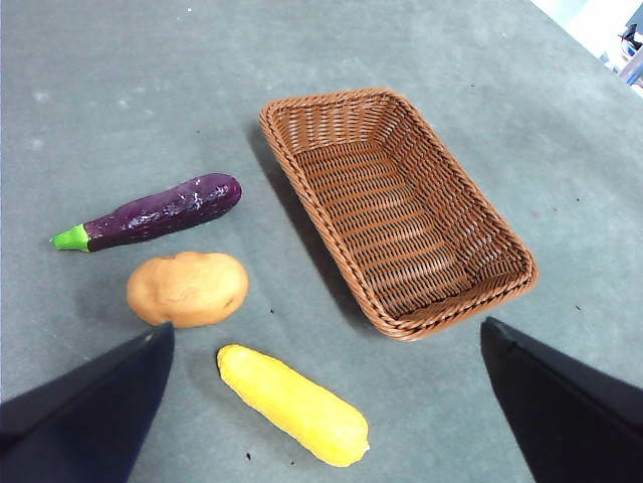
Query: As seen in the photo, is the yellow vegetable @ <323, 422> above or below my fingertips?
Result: The yellow vegetable @ <323, 422> appears below the fingertips in the photo.
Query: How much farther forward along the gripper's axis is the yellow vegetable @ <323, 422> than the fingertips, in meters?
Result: Something like 0.148 meters.
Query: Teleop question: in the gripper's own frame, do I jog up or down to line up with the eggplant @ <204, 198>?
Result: Go down.
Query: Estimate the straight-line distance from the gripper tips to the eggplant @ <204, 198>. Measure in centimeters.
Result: About 32.9 centimeters from the eggplant @ <204, 198>.
